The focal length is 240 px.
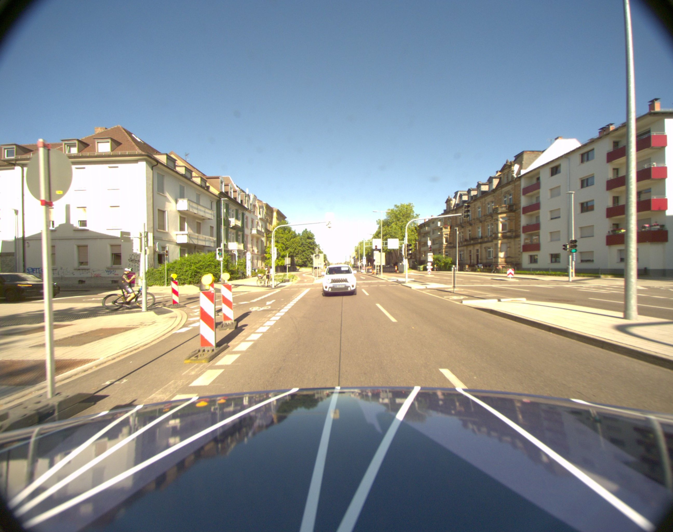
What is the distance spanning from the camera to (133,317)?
8795mm

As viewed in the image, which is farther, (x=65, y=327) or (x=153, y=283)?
(x=153, y=283)

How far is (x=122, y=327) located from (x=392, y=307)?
9075 millimetres

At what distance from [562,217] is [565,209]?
0.98m

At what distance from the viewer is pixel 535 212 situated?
3281cm

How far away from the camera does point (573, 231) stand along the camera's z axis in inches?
1072

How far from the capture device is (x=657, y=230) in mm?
20557

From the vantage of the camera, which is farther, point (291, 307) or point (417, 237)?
point (417, 237)

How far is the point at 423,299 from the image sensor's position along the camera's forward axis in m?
11.6

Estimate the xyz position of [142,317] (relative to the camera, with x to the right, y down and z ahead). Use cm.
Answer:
(-723, 181, 878)

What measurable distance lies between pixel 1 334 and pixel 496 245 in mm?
47157

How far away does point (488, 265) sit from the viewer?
41.0 m

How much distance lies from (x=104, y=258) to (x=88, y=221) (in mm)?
3623

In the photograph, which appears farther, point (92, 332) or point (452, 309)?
point (452, 309)

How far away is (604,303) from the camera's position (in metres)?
9.75

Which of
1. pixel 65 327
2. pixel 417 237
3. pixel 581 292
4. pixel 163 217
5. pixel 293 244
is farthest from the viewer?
pixel 417 237

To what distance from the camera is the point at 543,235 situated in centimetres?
3123

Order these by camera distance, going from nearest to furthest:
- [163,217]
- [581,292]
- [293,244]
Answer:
[581,292]
[163,217]
[293,244]

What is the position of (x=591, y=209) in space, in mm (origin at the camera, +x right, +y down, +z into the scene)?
(30361, -7102, 28299)

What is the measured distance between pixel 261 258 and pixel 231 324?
48110 mm

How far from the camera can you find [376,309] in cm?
917

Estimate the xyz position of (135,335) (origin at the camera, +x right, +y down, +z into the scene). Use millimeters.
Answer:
(-5420, 1790, 6330)

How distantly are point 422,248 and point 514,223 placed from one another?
35.9m
